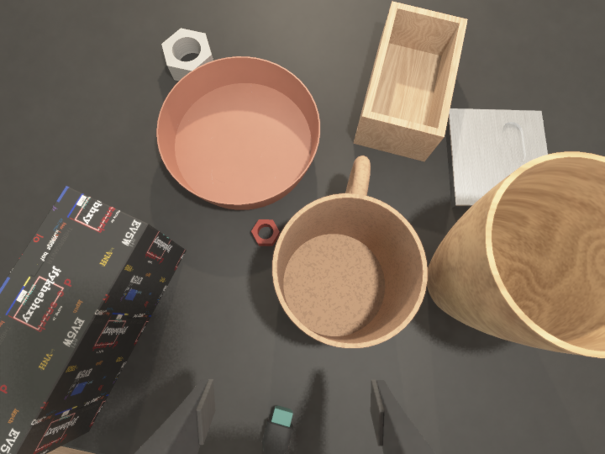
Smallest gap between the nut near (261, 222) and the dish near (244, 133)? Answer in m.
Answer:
0.010
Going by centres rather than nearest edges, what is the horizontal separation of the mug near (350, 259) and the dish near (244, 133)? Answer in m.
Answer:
0.140
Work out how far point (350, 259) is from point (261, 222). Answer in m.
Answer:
0.076
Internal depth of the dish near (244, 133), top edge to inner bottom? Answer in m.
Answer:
0.028
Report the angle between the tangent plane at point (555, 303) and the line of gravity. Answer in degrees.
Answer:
9
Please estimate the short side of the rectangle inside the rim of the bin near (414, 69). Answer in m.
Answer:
0.052
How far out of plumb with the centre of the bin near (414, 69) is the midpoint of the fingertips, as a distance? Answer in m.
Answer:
0.248
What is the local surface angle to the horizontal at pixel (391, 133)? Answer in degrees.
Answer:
90
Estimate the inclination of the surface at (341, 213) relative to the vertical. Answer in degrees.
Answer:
0
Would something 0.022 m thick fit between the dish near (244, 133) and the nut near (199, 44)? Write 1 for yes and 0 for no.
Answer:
0
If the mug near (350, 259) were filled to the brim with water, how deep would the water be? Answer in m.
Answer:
0.088
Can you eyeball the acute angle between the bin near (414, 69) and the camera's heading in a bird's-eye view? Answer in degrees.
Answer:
11
